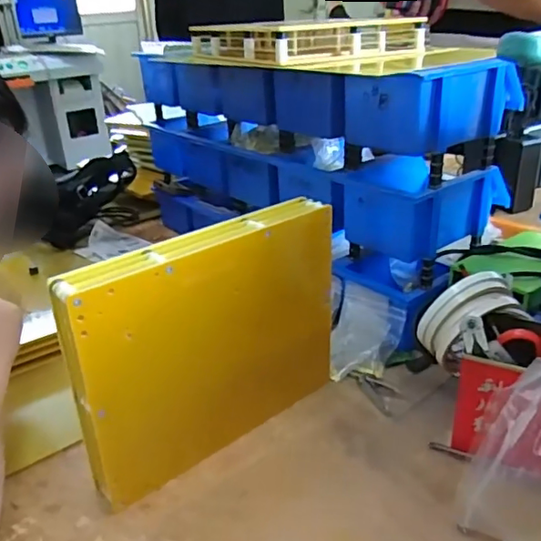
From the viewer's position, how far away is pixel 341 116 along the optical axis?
0.57 metres

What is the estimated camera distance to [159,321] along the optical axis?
0.41 meters

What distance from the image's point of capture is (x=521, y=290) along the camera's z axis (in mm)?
533

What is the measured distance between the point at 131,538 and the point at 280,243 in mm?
256

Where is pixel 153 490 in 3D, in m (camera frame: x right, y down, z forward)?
(-0.097, 0.182, 0.453)

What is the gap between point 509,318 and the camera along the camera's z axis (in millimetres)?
482

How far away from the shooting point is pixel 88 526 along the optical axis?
42.1 cm

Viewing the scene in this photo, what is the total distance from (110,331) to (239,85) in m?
0.43

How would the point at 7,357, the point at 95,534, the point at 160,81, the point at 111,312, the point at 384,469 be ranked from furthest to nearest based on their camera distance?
the point at 160,81 > the point at 7,357 > the point at 384,469 > the point at 95,534 > the point at 111,312

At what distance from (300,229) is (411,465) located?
22.1cm

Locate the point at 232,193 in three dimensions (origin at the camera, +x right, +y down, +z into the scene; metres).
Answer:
(-0.054, -0.109, 0.775)

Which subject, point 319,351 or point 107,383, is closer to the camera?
point 107,383

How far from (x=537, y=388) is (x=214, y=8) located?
50.66 inches

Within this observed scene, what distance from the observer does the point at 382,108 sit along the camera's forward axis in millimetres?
525

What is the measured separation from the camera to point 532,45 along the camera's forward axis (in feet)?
1.07

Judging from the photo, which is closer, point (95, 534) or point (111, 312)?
point (111, 312)

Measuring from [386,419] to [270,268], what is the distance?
184 mm

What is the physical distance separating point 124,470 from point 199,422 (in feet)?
0.25

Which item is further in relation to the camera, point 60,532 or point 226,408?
point 226,408

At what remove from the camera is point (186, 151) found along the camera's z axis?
83.3 centimetres

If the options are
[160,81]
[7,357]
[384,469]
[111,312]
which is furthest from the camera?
[160,81]

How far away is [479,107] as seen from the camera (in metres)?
0.55

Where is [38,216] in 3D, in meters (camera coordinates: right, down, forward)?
(-0.319, -0.075, 0.754)
